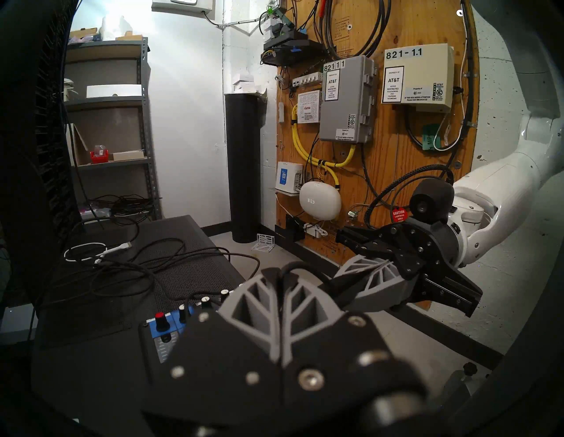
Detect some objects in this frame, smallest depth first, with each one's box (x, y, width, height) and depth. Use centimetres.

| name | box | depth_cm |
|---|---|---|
| beige utility box | [381, 43, 73, 69] | 64.8 |
| gray utility box | [319, 55, 57, 88] | 91.3 |
| gray metal shelf | [65, 96, 78, 16] | 103.4 |
| white box | [86, 84, 56, 14] | 109.4 |
| red plastic container | [90, 149, 19, 15] | 109.7 |
| white rounded router | [299, 181, 42, 39] | 117.9 |
| white box | [297, 90, 24, 34] | 119.5 |
| white box | [113, 150, 32, 11] | 122.2 |
| yellow cable | [291, 105, 65, 63] | 140.9 |
| white box | [275, 162, 28, 33] | 144.2 |
| black cylinder | [225, 94, 36, 149] | 164.4 |

